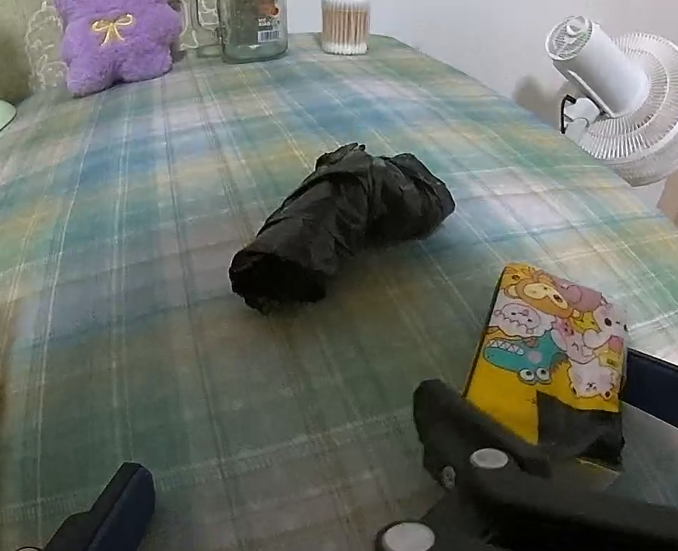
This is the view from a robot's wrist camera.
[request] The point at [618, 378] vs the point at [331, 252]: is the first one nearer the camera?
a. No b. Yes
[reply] b
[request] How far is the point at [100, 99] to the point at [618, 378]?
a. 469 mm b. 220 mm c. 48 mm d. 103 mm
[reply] a
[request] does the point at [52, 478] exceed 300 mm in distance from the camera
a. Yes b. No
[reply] b
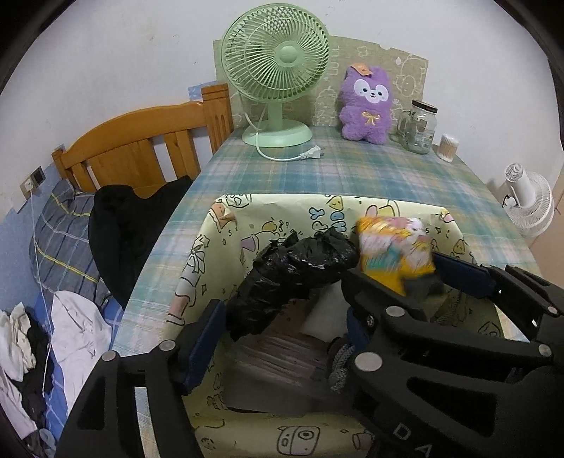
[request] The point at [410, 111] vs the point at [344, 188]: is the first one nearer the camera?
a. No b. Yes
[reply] a
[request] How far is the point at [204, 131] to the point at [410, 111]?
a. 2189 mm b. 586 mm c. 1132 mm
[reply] b
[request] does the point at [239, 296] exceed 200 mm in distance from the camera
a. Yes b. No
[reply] b
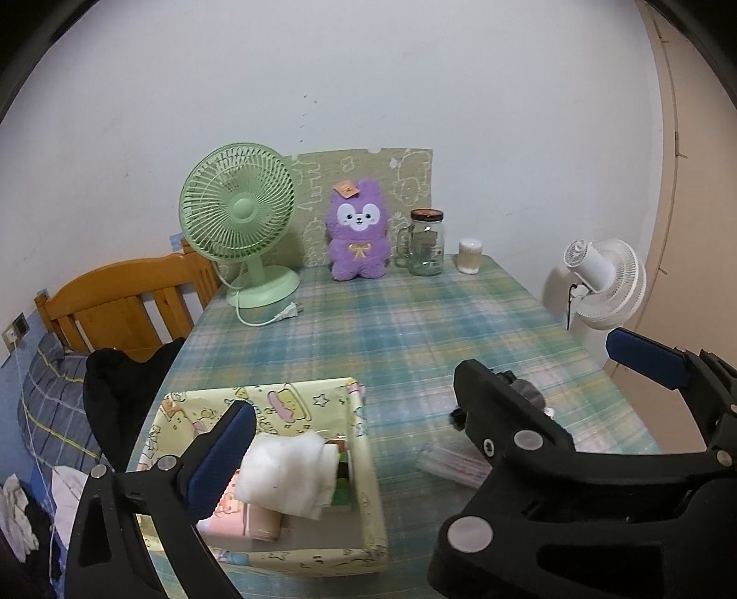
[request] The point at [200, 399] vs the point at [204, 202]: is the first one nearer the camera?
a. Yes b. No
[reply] a
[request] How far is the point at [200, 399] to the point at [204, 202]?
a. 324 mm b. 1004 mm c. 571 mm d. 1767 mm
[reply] a
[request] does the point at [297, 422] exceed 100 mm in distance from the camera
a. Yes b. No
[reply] a
